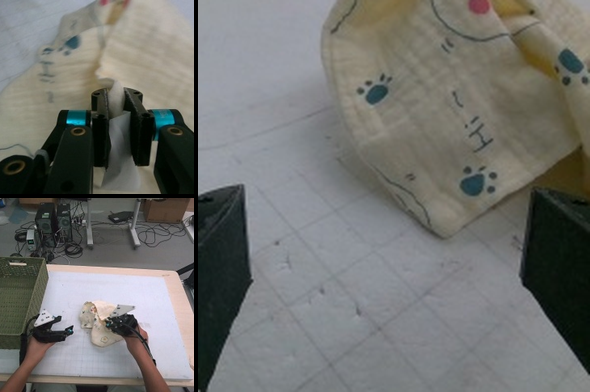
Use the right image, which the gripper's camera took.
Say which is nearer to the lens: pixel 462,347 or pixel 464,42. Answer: Pixel 462,347.
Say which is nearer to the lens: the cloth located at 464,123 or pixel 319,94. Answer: The cloth located at 464,123.
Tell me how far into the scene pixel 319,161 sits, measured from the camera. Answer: 19.1cm.
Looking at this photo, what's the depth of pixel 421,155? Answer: 17.8cm.
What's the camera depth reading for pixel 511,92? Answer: 17.6cm.
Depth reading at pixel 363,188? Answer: 18.5cm.
